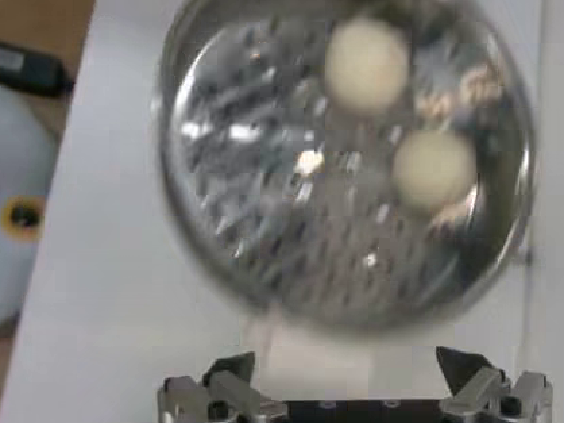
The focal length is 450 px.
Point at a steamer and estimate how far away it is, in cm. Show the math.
Position in the image: (346, 162)
Edges: (162, 167), (533, 167)
Size in pixels = 533 − 162 = 371 px
Actual size ≈ 29.9 cm
Distance from the camera = focal length × actual size ÷ size in pixels = 450 × 29.9 ÷ 371 = 36.3 cm
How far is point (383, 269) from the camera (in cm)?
39.2
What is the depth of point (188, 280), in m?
0.480
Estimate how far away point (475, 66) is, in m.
0.387
